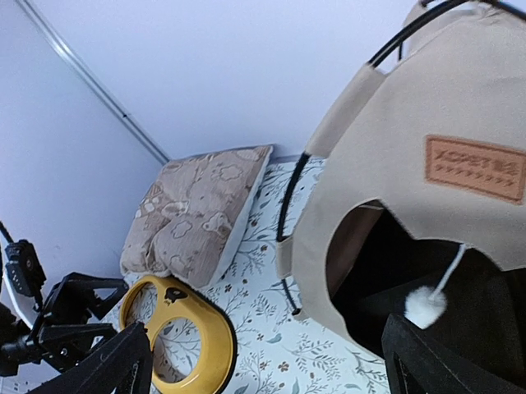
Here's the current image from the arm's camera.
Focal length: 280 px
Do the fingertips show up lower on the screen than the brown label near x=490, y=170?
yes
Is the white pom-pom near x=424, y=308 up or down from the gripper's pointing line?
down
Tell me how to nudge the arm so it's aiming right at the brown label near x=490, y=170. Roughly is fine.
right 5 inches / up 2 inches
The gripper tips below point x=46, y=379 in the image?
no
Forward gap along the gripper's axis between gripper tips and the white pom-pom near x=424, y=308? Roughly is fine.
approximately 6 inches
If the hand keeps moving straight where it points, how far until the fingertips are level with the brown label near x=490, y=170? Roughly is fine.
approximately 2 inches
